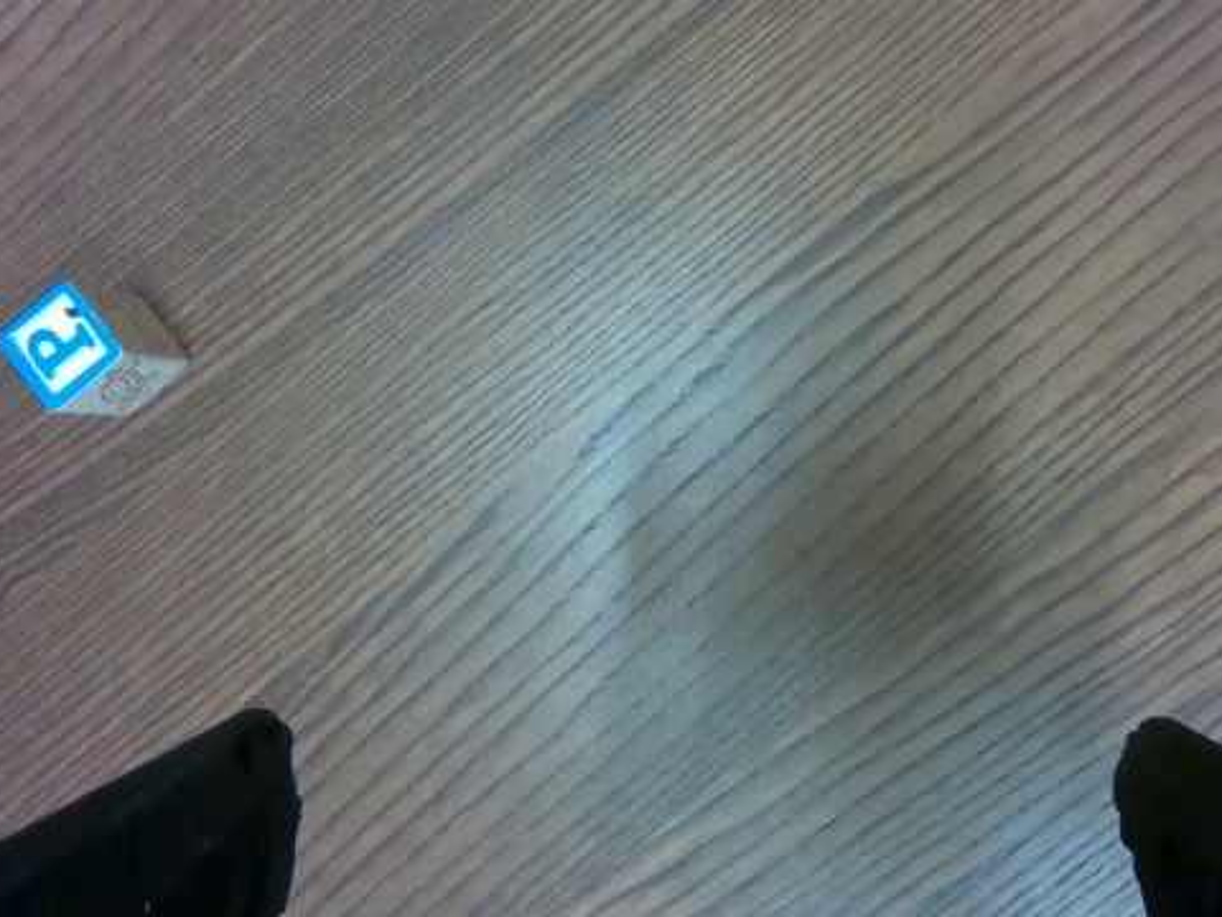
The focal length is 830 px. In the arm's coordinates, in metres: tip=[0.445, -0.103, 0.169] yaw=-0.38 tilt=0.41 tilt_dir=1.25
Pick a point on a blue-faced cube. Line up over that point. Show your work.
Blue-faced cube: at (90, 347)
Spot straight below the gripper: (743, 553)
Error right in the picture ≈ -0.198 m
Error up in the picture ≈ 0.064 m
Picture right, in the arm's axes = (cos(yaw), sin(yaw)) = (cos(-0.38), sin(-0.38)) = (0.929, -0.371)
Picture up, in the arm's axes = (-sin(yaw), cos(yaw)) = (0.371, 0.929)
Move = error right * picture right + error up * picture up = -0.198 * (0.929, -0.371) + 0.064 * (0.371, 0.929) = (-0.160, 0.133) m
Goal = tip + move = (0.445, -0.103) + (-0.160, 0.133) = (0.285, 0.030) m
Length of the move = sqrt((-0.160)^2 + 0.133^2) = 0.208 m
Lined up before moving (within 0.02 m)? 0.208 >= 0.02, so no
